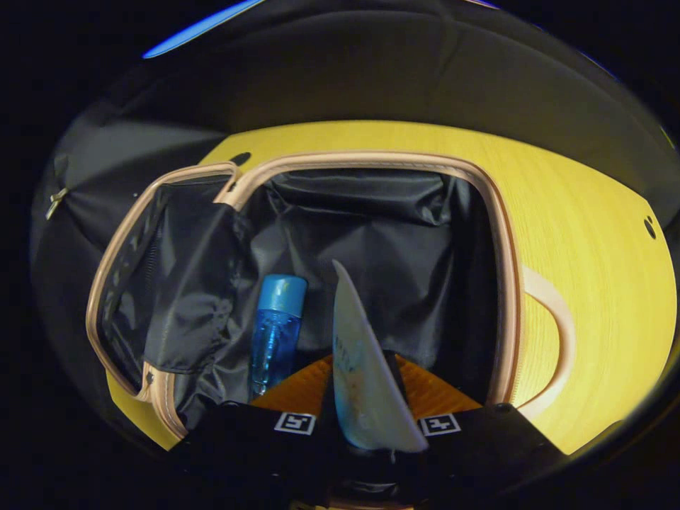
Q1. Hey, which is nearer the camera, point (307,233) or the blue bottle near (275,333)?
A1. blue bottle near (275,333)

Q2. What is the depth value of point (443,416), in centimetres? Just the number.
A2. 5.7

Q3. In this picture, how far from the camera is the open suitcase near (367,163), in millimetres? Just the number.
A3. 181

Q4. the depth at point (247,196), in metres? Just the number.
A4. 0.208

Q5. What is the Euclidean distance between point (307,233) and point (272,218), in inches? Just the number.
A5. 1.9

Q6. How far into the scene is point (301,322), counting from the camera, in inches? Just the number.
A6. 7.5

